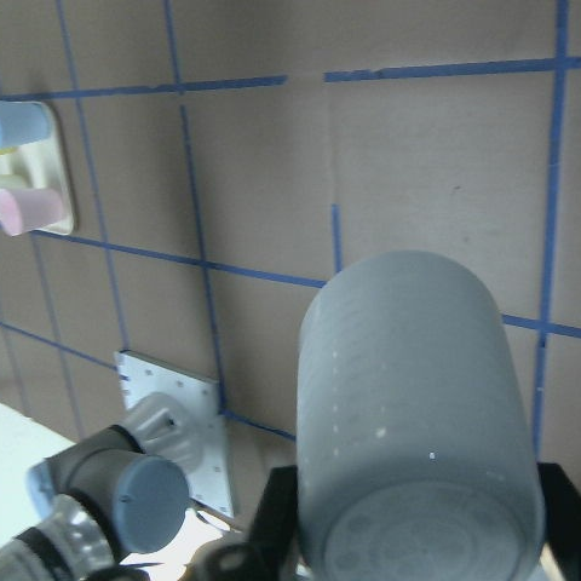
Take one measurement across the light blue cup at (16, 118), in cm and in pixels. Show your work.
Physical span ≈ 6.8 cm
Edges: (16, 102), (16, 145)
Span in the image = 145 - 102 = 43 px
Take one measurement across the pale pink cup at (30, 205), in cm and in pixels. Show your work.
Physical span ≈ 6.7 cm
Edges: (30, 189), (30, 230)
Span in the image = 230 - 189 = 41 px
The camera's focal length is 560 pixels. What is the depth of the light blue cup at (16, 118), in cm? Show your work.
Depth = focal length · physical span / span in the image = 560 · 6.8 / 43 = 88.6 cm
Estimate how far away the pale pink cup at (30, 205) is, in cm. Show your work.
Depth = focal length · physical span / span in the image = 560 · 6.7 / 41 = 91.5 cm
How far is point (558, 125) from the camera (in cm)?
48.9
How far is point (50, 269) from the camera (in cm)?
106.3
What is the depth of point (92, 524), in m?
0.658
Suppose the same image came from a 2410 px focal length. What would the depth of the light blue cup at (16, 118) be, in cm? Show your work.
Depth = focal length · physical span / span in the image = 2410 · 6.8 / 43 = 381.1 cm
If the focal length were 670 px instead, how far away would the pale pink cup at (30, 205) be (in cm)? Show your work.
Depth = focal length · physical span / span in the image = 670 · 6.7 / 41 = 109.5 cm
